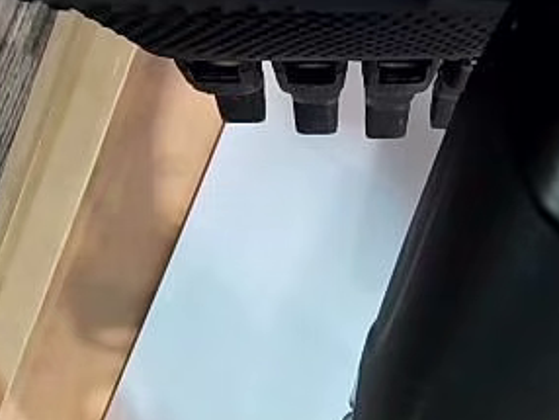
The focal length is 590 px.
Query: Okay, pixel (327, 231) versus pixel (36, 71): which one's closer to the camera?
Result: pixel (327, 231)
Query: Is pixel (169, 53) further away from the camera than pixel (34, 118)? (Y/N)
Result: N
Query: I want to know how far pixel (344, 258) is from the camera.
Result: roughly 31.0 cm
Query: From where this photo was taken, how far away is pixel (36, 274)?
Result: roughly 44.7 cm
